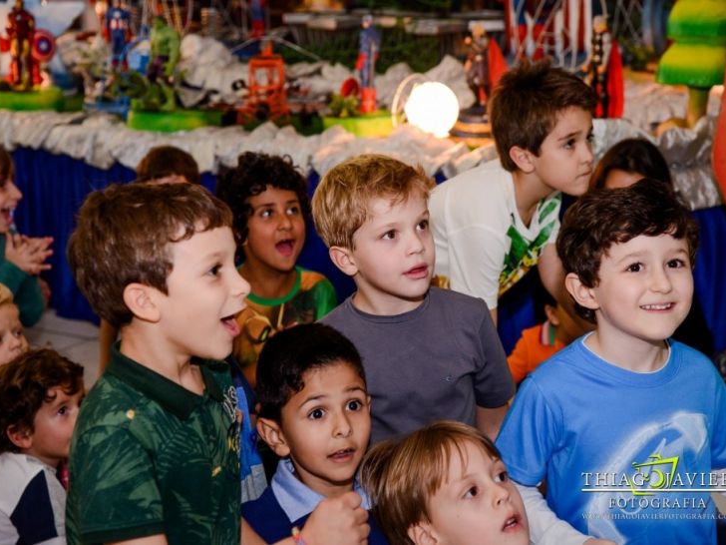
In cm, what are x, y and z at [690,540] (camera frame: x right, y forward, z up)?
(58, 174, -47)

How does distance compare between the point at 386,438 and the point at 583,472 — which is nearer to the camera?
the point at 583,472

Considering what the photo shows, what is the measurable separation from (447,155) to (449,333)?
1540 millimetres

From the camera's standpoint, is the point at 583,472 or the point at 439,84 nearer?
the point at 583,472

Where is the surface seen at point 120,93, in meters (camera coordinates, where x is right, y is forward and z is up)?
(-1.21, 4.92, 0.89)

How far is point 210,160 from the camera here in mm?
4170

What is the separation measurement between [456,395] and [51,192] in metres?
3.47

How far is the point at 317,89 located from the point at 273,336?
3.08 metres

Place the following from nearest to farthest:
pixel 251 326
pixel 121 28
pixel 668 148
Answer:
pixel 251 326
pixel 668 148
pixel 121 28

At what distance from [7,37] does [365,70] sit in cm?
242

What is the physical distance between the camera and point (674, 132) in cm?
343

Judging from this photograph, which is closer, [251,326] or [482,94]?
[251,326]

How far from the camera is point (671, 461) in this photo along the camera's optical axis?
5.65 feet

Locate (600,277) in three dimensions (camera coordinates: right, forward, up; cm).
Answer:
(43, 179, -1)

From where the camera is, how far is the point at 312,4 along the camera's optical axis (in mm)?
6190

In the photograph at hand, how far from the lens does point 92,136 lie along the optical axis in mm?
4687

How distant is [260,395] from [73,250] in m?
0.49

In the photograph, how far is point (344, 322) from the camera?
2.14 m

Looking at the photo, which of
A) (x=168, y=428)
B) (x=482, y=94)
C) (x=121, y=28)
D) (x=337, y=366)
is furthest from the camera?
(x=121, y=28)

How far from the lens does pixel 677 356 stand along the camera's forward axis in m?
1.80

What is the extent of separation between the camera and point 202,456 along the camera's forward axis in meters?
1.55

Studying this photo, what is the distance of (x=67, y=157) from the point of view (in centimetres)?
486

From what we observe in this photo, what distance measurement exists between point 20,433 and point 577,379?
1333 mm
